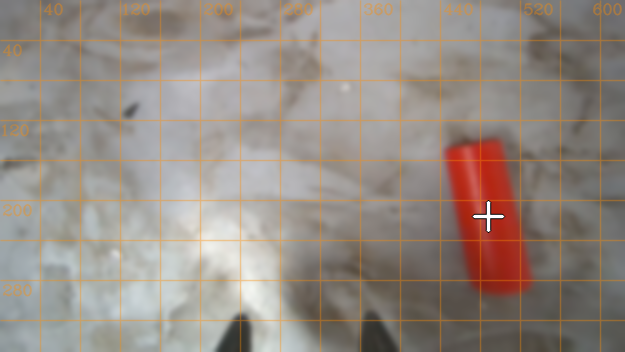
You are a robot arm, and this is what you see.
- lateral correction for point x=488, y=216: Right.
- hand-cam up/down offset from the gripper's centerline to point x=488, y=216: Up 2.3 cm.
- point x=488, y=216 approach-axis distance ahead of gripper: 1.6 cm.
